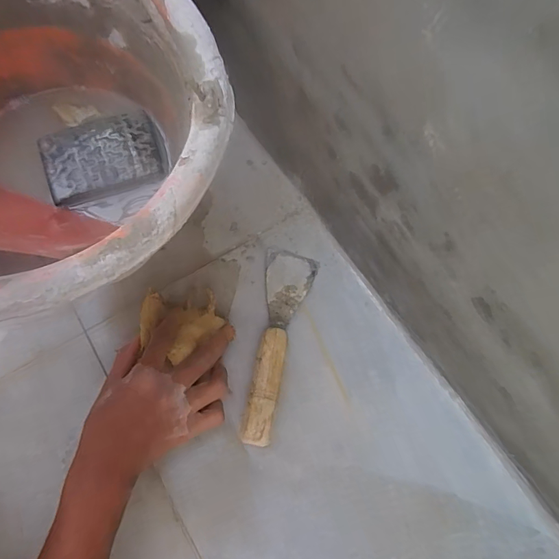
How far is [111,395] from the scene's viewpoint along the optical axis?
14.21 inches

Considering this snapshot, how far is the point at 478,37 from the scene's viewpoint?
22.1 cm

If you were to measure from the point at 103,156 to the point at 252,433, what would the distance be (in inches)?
11.15

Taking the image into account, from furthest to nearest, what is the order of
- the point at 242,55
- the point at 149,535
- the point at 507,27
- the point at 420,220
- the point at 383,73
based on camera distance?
the point at 242,55, the point at 149,535, the point at 420,220, the point at 383,73, the point at 507,27

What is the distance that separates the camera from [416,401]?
45.6 centimetres

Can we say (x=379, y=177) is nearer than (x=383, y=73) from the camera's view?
No

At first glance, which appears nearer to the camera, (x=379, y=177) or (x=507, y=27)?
(x=507, y=27)

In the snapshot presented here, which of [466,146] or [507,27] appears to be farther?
[466,146]

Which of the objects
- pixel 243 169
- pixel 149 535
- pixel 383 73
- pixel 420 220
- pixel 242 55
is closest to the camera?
pixel 383 73

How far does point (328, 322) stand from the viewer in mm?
482

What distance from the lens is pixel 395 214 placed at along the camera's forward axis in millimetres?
378

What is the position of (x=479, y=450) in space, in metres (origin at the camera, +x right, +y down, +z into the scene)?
(0.219, 0.187, 0.438)

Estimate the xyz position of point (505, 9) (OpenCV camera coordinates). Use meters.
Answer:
(0.113, -0.135, 0.202)

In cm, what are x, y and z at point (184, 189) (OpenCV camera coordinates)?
(-5.1, -4.8, 21.2)

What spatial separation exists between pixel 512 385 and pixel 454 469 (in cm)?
13.0

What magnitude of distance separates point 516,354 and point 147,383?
0.319 metres

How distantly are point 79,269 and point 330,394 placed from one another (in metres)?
0.336

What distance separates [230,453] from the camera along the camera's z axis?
42.7 cm

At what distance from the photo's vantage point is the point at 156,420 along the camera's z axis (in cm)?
35.7

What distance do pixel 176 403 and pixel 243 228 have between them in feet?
0.792

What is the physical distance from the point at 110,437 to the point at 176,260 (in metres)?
0.222

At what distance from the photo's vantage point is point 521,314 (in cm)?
30.6

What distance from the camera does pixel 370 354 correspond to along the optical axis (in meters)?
0.472
